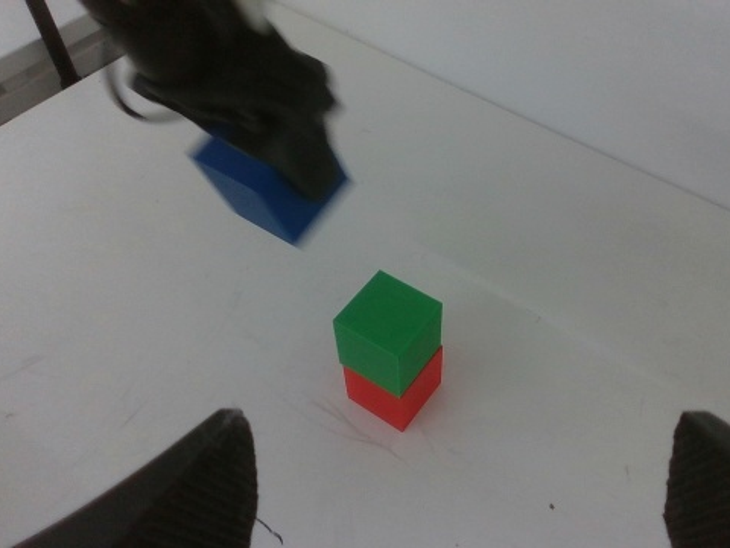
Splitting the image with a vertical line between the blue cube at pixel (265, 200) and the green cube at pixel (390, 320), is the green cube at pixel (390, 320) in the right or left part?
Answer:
right
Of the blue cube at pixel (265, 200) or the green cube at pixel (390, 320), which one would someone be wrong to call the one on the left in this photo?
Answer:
the green cube
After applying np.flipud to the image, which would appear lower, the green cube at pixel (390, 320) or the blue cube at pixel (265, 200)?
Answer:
the blue cube
